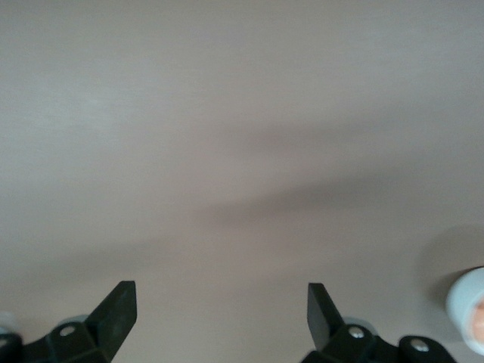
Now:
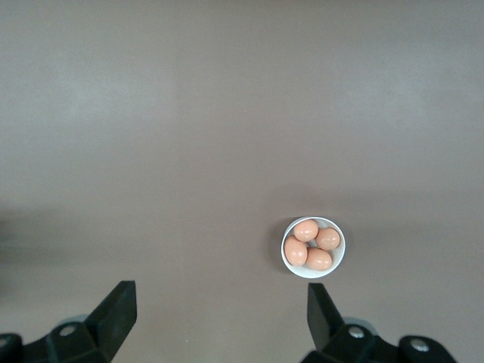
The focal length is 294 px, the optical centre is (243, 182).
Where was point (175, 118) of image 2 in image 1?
[286, 165]
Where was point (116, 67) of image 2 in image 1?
[187, 104]
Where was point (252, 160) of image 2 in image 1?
[401, 204]
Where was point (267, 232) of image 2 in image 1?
[426, 295]
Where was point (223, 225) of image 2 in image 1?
[366, 297]
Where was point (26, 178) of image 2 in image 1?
[81, 287]
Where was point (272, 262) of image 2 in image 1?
[434, 330]
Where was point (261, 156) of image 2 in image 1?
[414, 196]
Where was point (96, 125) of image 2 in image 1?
[170, 196]
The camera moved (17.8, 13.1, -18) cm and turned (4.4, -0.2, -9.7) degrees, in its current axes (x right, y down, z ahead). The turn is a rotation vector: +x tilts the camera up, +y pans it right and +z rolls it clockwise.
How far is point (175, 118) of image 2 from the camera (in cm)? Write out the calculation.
Same point in image 1: (286, 165)
Lens distortion: small
With the camera's turn undone = (286, 165) rotated by (-4.4, 0.2, 9.7) degrees = (287, 195)
Shift in x = 287 - 175 = 112 px
Pixels from centre = 287 - 243 = 44 px
Depth = (focal length * move right - pixels from centre * move ahead) / shift = (294 * 17.8 - 44 * (-18)) / 112 = (5233.2 - (-792)) / 112 = 6025.2 / 112 = 53.8 cm
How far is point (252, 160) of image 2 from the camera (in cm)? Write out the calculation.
Same point in image 1: (401, 204)
Lens distortion: small
With the camera's turn undone = (401, 204) rotated by (-4.4, 0.2, 9.7) degrees = (396, 254)
Shift in x = 396 - 252 = 144 px
Pixels from centre = 396 - 243 = 153 px
Depth = (focal length * move right - pixels from centre * move ahead) / shift = (294 * 17.8 - 153 * (-18)) / 144 = (5233.2 - (-2754)) / 144 = 7987.2 / 144 = 55.5 cm
